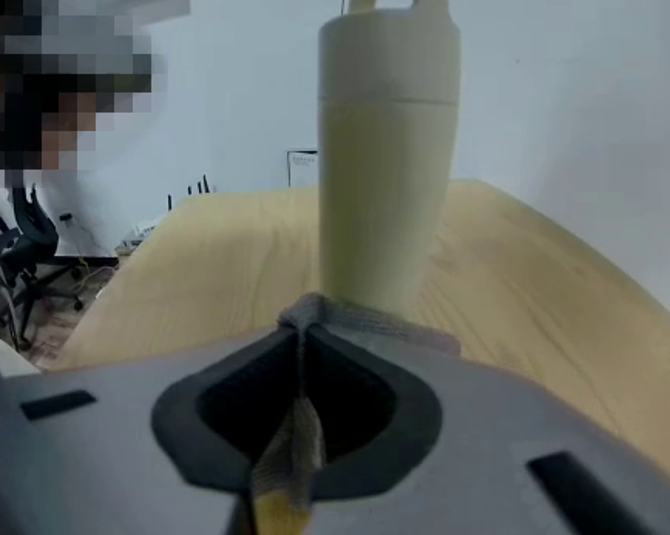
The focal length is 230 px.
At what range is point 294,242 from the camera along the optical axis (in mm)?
256

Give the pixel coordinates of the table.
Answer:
(578, 287)

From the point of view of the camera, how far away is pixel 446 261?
238 millimetres

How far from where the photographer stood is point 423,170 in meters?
0.085

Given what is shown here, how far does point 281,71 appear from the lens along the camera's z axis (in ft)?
2.137

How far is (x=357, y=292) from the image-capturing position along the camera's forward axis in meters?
0.125

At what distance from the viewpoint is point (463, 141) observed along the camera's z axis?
0.461 m

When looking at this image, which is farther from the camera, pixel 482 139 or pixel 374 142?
pixel 482 139

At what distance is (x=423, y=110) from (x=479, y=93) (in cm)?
50.2

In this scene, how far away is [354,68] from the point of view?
0.190 feet

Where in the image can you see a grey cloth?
(349,318)

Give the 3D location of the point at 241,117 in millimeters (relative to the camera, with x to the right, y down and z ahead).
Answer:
(-362, -580, 737)

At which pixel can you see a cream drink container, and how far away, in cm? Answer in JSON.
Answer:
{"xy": [388, 139], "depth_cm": 8.5}

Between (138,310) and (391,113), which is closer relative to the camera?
(391,113)

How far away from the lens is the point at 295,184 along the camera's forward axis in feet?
3.103

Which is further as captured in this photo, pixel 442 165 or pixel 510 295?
pixel 510 295

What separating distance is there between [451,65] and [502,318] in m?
0.191

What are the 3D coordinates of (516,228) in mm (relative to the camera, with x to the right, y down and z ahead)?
(257, -42, 291)

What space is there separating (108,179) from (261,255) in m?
1.294

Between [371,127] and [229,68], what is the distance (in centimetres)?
93.8
